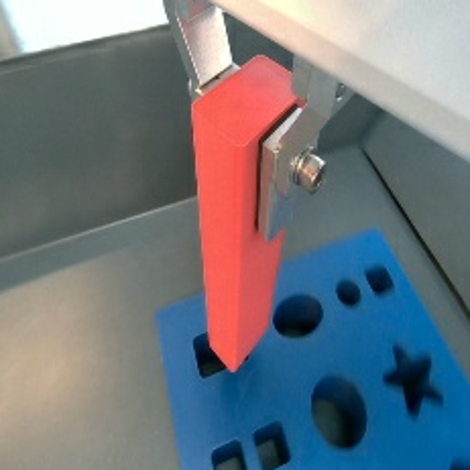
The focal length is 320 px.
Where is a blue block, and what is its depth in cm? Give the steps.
Position in the image: (353, 403)
Edge pixels: (174, 418), (461, 371)
Apparent size = √((461 - 174)² + (418 - 371)²) = 291 px
True size ≈ 23.2 cm
Depth = focal length × true size / apparent size = 320 × 23.2 / 291 = 25.5 cm
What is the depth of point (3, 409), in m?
0.292
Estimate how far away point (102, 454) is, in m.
0.276
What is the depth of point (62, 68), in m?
0.292
